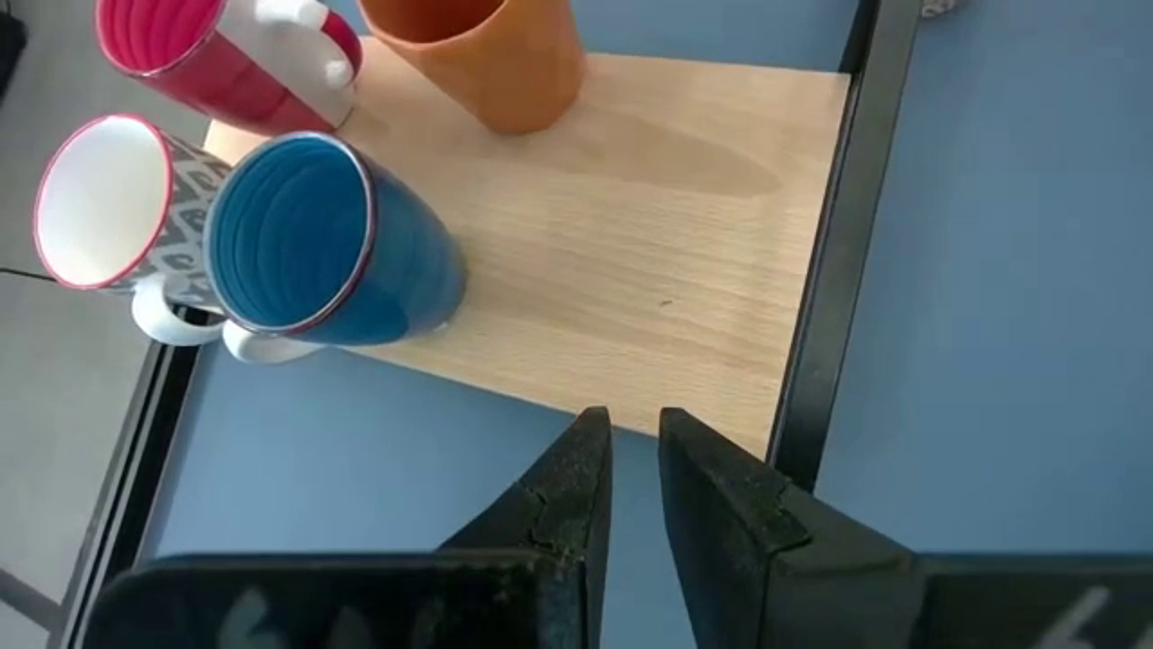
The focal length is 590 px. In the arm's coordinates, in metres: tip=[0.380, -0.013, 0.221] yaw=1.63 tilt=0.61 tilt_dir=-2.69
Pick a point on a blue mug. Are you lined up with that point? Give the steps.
Blue mug: pixel (325, 244)
Spot straight below the gripper: (708, 448)
Offset right in the image ~ -0.184 m
Offset up in the image ~ 0.104 m
Image right, in the arm's axes = (cos(yaw), sin(yaw)) = (cos(1.63), sin(1.63)) = (-0.059, 0.998)
Image up, in the arm's axes = (-sin(yaw), cos(yaw)) = (-0.998, -0.059)
Move = offset right * image right + offset up * image up = -0.184 * (-0.059, 0.998) + 0.104 * (-0.998, -0.059) = (-0.093, -0.190) m
Goal = tip + move = (0.380, -0.013) + (-0.093, -0.190) = (0.287, -0.203) m
Distance to move = sqrt((-0.093)**2 + (-0.190)**2) = 0.212 m
Lined up (within 0.02 m)? 0.212 >= 0.02, so no
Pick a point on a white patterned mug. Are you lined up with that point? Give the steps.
White patterned mug: pixel (108, 206)
Spot straight below the gripper: (708, 448)
Offset right in the image ~ -0.278 m
Offset up in the image ~ 0.119 m
Image right, in the arm's axes = (cos(yaw), sin(yaw)) = (cos(1.63), sin(1.63)) = (-0.059, 0.998)
Image up, in the arm's axes = (-sin(yaw), cos(yaw)) = (-0.998, -0.059)
Move = offset right * image right + offset up * image up = -0.278 * (-0.059, 0.998) + 0.119 * (-0.998, -0.059) = (-0.102, -0.284) m
Goal = tip + move = (0.380, -0.013) + (-0.102, -0.284) = (0.278, -0.297) m
Distance to move = sqrt((-0.102)**2 + (-0.284)**2) = 0.302 m
Lined up (within 0.02 m)? 0.302 >= 0.02, so no
